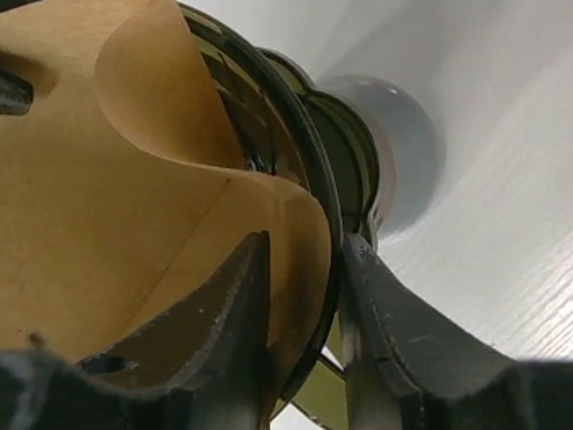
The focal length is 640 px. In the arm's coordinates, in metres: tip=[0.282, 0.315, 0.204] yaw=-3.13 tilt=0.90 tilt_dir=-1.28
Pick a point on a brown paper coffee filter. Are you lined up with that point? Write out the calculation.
Brown paper coffee filter: pixel (59, 223)
Going straight down, the gripper lands at: (294, 240)
Offset right in the image: about -0.060 m
Offset up in the image: about 0.004 m
Image right, in the arm's axes = (cos(yaw), sin(yaw)) = (cos(-3.13), sin(-3.13)) = (-1.000, -0.012)
Image up, in the arm's axes = (-sin(yaw), cos(yaw)) = (0.012, -1.000)
Move = offset right * image right + offset up * image up = -0.060 * (-1.000, -0.012) + 0.004 * (0.012, -1.000) = (0.060, -0.003) m
Target = tip + move = (0.282, 0.315) + (0.060, -0.003) = (0.342, 0.312) m
Length of the move = sqrt(0.060^2 + (-0.003)^2) = 0.060 m
Lined up (within 0.02 m)? 0.060 >= 0.02, so no
